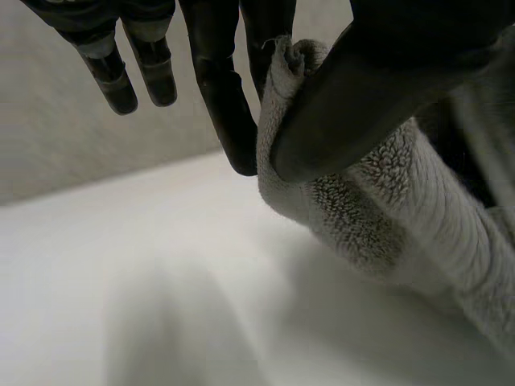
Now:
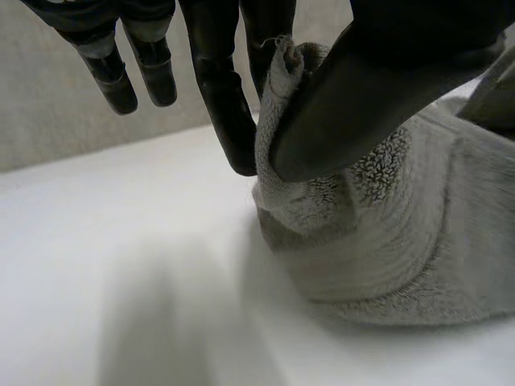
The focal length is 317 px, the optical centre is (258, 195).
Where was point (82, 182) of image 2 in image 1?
[37, 233]
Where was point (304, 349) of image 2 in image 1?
out of view
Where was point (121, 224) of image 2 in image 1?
[70, 290]
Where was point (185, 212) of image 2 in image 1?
[144, 273]
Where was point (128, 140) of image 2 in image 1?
[95, 179]
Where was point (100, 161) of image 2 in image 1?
[62, 205]
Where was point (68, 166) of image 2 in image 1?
[26, 211]
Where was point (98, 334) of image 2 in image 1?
out of view
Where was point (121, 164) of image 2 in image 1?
[84, 209]
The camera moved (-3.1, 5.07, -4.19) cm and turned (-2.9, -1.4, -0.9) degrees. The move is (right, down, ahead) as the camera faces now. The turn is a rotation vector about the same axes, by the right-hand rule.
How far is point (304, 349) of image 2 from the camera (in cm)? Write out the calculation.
Match in image 1: out of view, so can't triangulate
Depth ≈ 23.5 cm
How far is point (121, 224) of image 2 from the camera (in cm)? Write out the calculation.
Match in image 1: (70, 290)
Lens distortion: small
With the camera's turn undone = (70, 290) rotated by (2.9, 1.4, 0.9) degrees = (81, 269)
Disparity in y = 269 − 224 = 45 px
Pixels from centre = 269 − 195 = 74 px
Depth = (focal length × move down − pixels from centre × move ahead) ÷ disparity = (317 × 5.07 − 74 × (-4.19)) ÷ 45 = (1607.19 − (-310.06)) ÷ 45 = 1917.25 ÷ 45 = 42.6 cm
